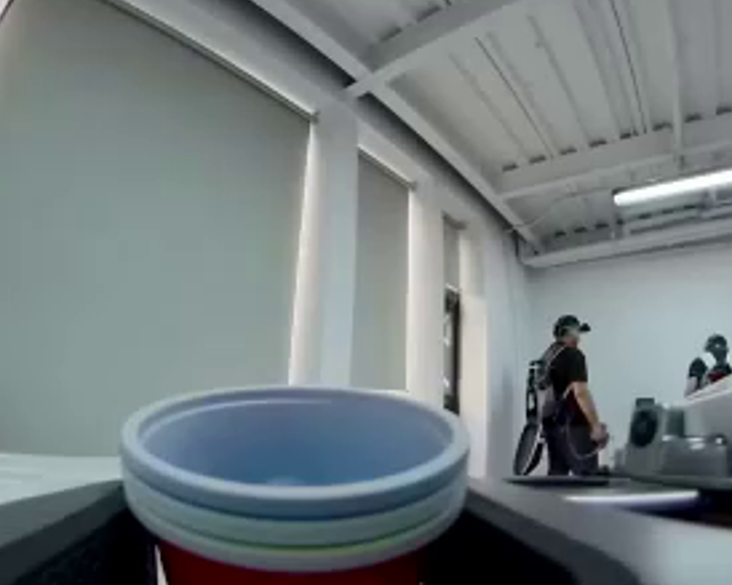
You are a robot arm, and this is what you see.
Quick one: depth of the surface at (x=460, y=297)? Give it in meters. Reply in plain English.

Seen from the camera, the surface at (x=460, y=297) lies at a depth of 3.217 m.

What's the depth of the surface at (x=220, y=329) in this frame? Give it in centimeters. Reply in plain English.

From where the picture was taken, the surface at (x=220, y=329) is about 144.3 cm away.

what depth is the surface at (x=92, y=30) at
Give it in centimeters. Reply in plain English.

The surface at (x=92, y=30) sits 108.3 cm from the camera.

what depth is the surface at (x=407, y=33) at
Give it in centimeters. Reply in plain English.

The estimated depth of the surface at (x=407, y=33) from the camera is 179.3 cm.

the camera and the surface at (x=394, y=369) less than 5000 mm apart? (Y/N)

Y

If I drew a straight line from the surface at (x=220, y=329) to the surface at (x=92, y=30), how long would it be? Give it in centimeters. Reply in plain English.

The surface at (x=92, y=30) lies at a distance from the surface at (x=220, y=329) of about 123.8 cm.

